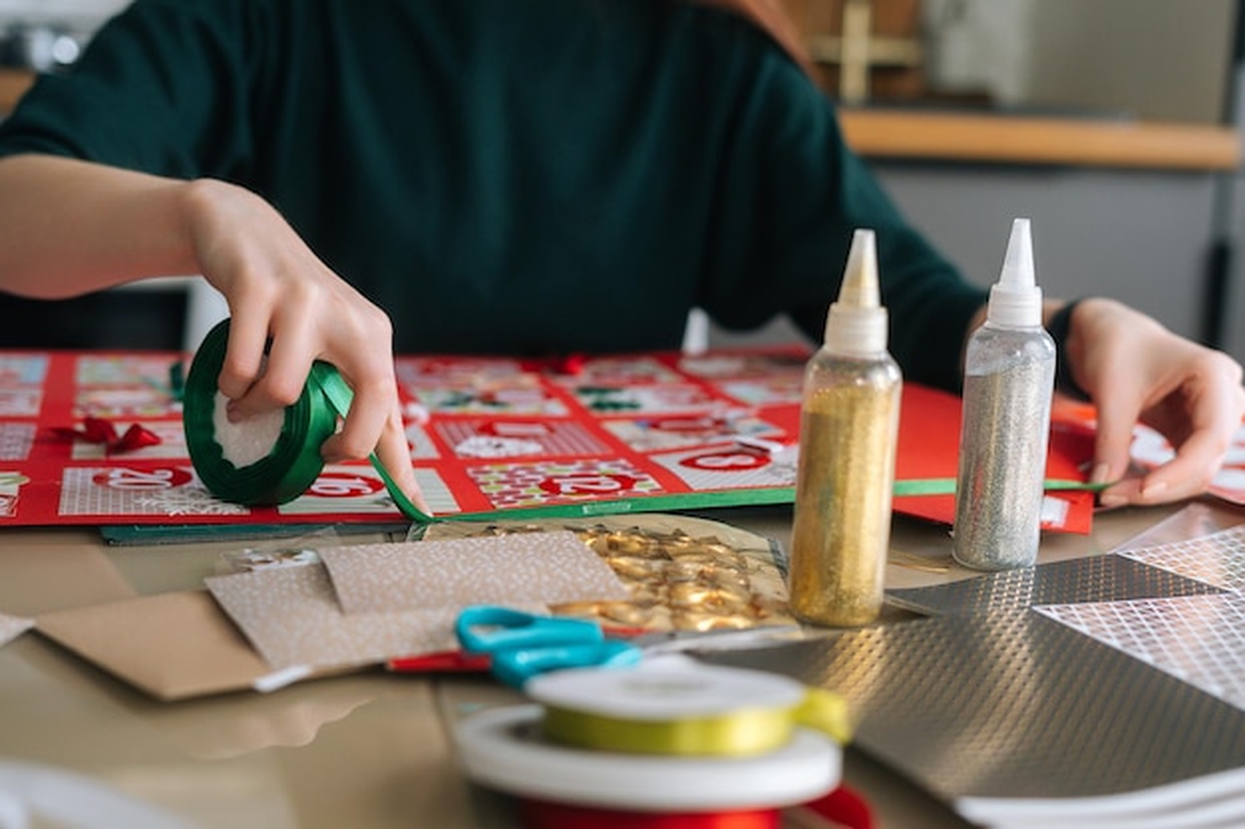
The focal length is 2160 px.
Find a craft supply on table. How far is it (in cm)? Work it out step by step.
Pixel: (846, 458)
Opposite edges: (834, 625), (866, 231)
Apparent size = √((866 − 834)² + (625 − 231)²) = 395 px
Actual size ≈ 13.9 cm
Distance = focal length × actual size ÷ apparent size = 2160 × 13.9 ÷ 395 = 76.0 cm
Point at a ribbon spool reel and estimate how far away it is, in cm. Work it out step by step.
Pixel: (281, 446)
Opposite edges: (183, 402), (430, 517)
Apparent size = √((430 − 183)² + (517 − 402)²) = 272 px
Actual size ≈ 11.0 cm
Distance = focal length × actual size ÷ apparent size = 2160 × 11.0 ÷ 272 = 87.4 cm
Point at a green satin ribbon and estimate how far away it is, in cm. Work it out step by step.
Pixel: (701, 732)
Opposite edges: (549, 736), (848, 720)
Apparent size = √((848 − 549)² + (736 − 720)²) = 299 px
Actual size ≈ 8.2 cm
Distance = focal length × actual size ÷ apparent size = 2160 × 8.2 ÷ 299 = 59.2 cm
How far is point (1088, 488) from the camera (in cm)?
97.5
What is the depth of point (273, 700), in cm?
70.4
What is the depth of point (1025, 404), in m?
0.837
